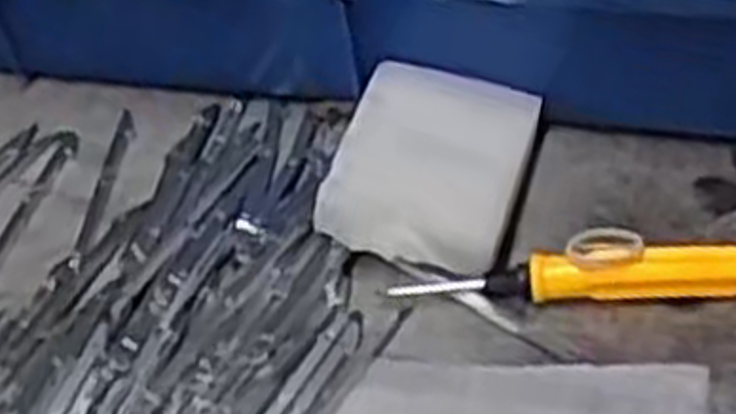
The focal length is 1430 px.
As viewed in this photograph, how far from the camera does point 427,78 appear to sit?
19.81 inches

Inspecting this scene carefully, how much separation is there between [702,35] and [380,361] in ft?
0.474

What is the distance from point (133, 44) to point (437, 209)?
148 mm

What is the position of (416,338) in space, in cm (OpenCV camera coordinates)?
(1.5, 4.1, 44.9)

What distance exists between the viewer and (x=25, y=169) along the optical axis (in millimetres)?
536

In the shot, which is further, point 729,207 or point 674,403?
point 729,207

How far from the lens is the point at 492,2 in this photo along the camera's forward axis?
464 mm

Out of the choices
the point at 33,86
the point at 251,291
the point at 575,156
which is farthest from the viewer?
the point at 33,86

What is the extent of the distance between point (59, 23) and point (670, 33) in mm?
229

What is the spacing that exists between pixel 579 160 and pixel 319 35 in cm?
10.2

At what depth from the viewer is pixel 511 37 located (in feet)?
1.569

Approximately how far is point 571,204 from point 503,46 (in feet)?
0.198

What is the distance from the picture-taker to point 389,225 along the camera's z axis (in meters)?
0.459

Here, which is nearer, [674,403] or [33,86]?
[674,403]

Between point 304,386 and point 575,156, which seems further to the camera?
point 575,156

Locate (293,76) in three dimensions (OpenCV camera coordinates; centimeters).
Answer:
(-2.8, -4.8, 53.3)

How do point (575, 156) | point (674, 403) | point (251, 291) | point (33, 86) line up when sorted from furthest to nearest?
point (33, 86) → point (575, 156) → point (251, 291) → point (674, 403)

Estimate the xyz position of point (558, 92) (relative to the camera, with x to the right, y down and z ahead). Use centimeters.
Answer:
(6.6, -4.0, 49.5)

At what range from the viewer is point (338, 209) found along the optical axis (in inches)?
18.13

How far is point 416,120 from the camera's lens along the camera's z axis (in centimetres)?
48.6

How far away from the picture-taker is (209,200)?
1.639 ft

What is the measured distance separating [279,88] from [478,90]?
8.1cm

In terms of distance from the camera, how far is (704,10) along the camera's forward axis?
17.33 inches
